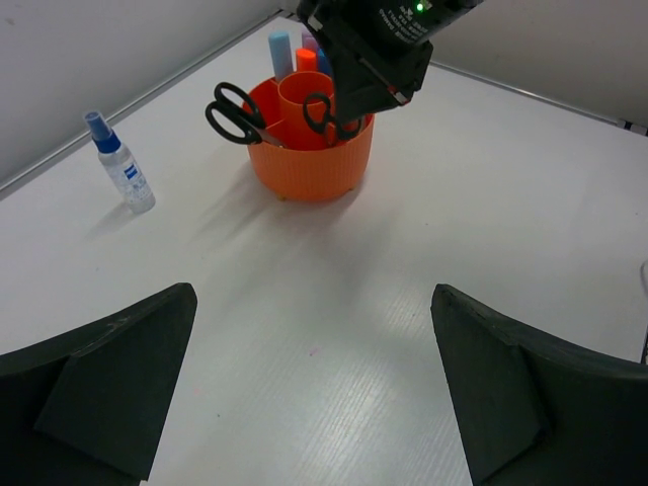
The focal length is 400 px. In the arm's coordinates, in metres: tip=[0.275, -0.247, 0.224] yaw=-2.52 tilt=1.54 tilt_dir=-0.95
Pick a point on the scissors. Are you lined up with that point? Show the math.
Scissors: pixel (318, 127)
Spot straight below the gripper: (325, 432)
Error right in the picture ~ -0.005 m
Error up in the picture ~ 0.267 m
Picture right, in the arm's axes = (cos(yaw), sin(yaw)) = (cos(-2.52), sin(-2.52)) = (-0.813, -0.582)
Picture up, in the arm's axes = (-sin(yaw), cos(yaw)) = (0.582, -0.813)
Move = error right * picture right + error up * picture up = -0.005 * (-0.813, -0.582) + 0.267 * (0.582, -0.813) = (0.159, -0.214) m
Goal = tip + move = (0.275, -0.247) + (0.159, -0.214) = (0.434, -0.461) m
Length of the move = sqrt(0.159**2 + (-0.214)**2) = 0.267 m
Lined up (within 0.02 m)? 0.267 >= 0.02, so no
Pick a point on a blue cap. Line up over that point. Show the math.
Blue cap: pixel (106, 141)
Spot straight below the gripper: (325, 432)
Error right in the picture ~ -0.218 m
Error up in the picture ~ 0.247 m
Picture right, in the arm's axes = (cos(yaw), sin(yaw)) = (cos(-2.52), sin(-2.52)) = (-0.813, -0.582)
Picture up, in the arm's axes = (-sin(yaw), cos(yaw)) = (0.582, -0.813)
Move = error right * picture right + error up * picture up = -0.218 * (-0.813, -0.582) + 0.247 * (0.582, -0.813) = (0.321, -0.074) m
Goal = tip + move = (0.275, -0.247) + (0.321, -0.074) = (0.596, -0.321) m
Length of the move = sqrt(0.321**2 + (-0.074)**2) = 0.329 m
Lined up before moving (within 0.02 m)? 0.329 >= 0.02, so no
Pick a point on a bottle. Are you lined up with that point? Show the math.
Bottle: pixel (117, 161)
Spot straight below the gripper: (325, 432)
Error right in the picture ~ -0.215 m
Error up in the picture ~ 0.244 m
Picture right, in the arm's axes = (cos(yaw), sin(yaw)) = (cos(-2.52), sin(-2.52)) = (-0.813, -0.582)
Picture up, in the arm's axes = (-sin(yaw), cos(yaw)) = (0.582, -0.813)
Move = error right * picture right + error up * picture up = -0.215 * (-0.813, -0.582) + 0.244 * (0.582, -0.813) = (0.317, -0.073) m
Goal = tip + move = (0.275, -0.247) + (0.317, -0.073) = (0.592, -0.320) m
Length of the move = sqrt(0.317**2 + (-0.073)**2) = 0.325 m
Lined up (within 0.02 m)? 0.325 >= 0.02, so no
